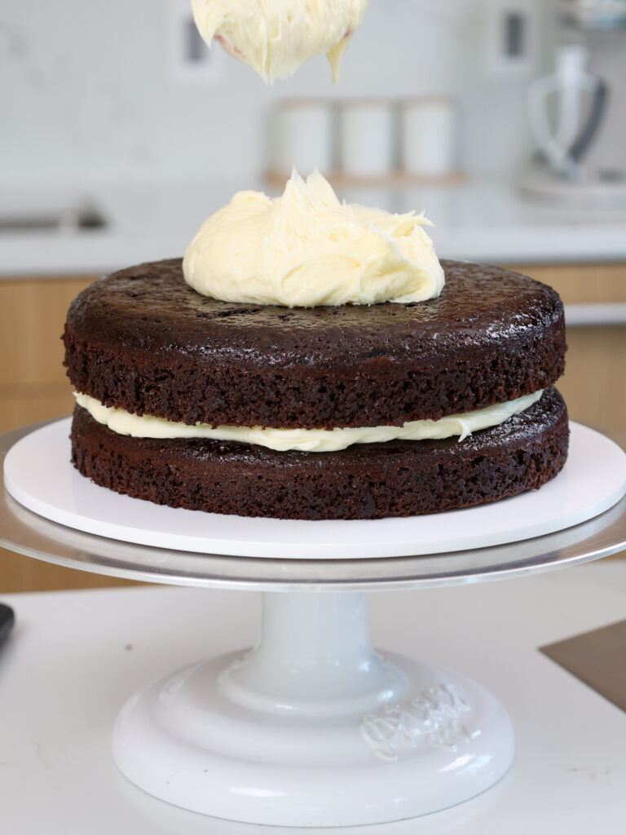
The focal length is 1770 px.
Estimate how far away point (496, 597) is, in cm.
92.7
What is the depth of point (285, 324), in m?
0.717
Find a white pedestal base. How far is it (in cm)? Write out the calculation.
Position in the image: (314, 726)
Edges: (116, 726), (511, 729)
Size in the image = √((511 - 116)² + (729 - 726)²) = 395 px
Physical size ≈ 16.8 cm
Depth = focal length · physical size / size in the image = 1770 · 16.8 / 395 = 75.3 cm
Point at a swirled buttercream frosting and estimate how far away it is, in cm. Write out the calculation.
Position in the image: (310, 251)
Edges: (190, 246), (436, 256)
Size in the image = √((436 - 190)² + (256 - 246)²) = 246 px
Physical size ≈ 10.4 cm
Depth = focal length · physical size / size in the image = 1770 · 10.4 / 246 = 74.8 cm
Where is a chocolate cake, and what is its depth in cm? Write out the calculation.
Position in the image: (319, 389)
Edges: (77, 389), (561, 402)
Size in the image = √((561 - 77)² + (402 - 389)²) = 484 px
Physical size ≈ 19.6 cm
Depth = focal length · physical size / size in the image = 1770 · 19.6 / 484 = 71.7 cm
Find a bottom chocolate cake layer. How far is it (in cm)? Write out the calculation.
Position in the image: (332, 471)
Edges: (84, 474), (562, 464)
Size in the image = √((562 - 84)² + (474 - 464)²) = 478 px
Physical size ≈ 19.2 cm
Depth = focal length · physical size / size in the image = 1770 · 19.2 / 478 = 71.1 cm
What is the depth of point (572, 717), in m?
0.795
